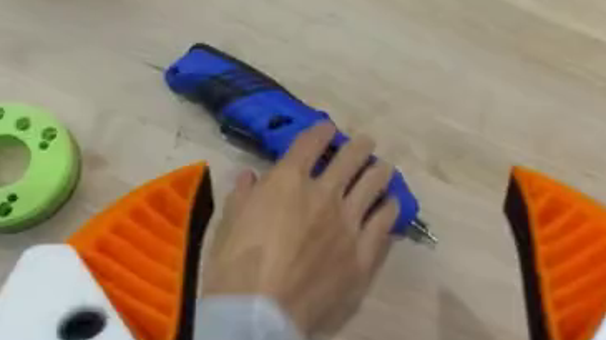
Input: I'd like the distance from the camera to point x=560, y=219. Measure in cm.
Output: 14.9 cm
Input: I'd like the distance from the camera to point x=407, y=110. Measure in cm.
Output: 47.0 cm
Input: I'd like the distance from the camera to point x=102, y=35. Measure in cm.
Output: 44.3 cm
Input: I'd like the distance from the camera to point x=127, y=173. Measure in cm.
Output: 43.8 cm
Input: I'd like the distance from the camera to point x=326, y=221. Measure in cm.
Output: 34.9 cm
